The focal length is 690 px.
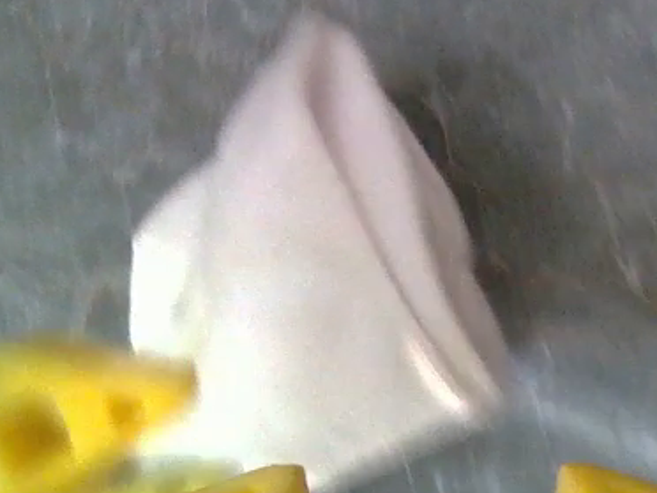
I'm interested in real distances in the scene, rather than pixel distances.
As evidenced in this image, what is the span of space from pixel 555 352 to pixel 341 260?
49mm

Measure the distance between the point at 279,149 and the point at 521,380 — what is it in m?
0.07

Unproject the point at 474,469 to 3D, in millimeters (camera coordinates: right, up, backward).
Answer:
(31, -47, -142)

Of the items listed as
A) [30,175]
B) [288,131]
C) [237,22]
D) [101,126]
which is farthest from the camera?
[30,175]

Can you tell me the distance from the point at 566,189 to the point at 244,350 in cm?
6.2

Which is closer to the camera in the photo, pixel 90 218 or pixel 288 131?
pixel 288 131

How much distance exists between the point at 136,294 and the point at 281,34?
62mm

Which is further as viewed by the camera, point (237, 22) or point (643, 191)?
point (237, 22)

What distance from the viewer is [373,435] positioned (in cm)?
10.9

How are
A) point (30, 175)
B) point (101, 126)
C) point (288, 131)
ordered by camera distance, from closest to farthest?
point (288, 131)
point (101, 126)
point (30, 175)

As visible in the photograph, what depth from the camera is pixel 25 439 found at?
119 mm

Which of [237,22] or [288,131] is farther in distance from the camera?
[237,22]

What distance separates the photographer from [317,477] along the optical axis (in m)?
0.12

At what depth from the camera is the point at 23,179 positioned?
0.22m

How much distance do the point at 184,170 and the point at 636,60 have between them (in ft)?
0.36

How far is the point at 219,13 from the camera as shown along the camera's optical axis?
0.524 feet

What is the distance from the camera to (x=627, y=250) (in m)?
0.11

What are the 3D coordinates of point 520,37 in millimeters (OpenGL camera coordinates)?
(34, 37, -119)

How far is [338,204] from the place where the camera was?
0.10m

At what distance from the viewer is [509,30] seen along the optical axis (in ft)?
0.39

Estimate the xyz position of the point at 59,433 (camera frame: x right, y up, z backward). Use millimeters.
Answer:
(-44, -31, -122)

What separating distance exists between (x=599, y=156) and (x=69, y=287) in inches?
6.33

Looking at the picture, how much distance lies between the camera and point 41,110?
0.678 ft
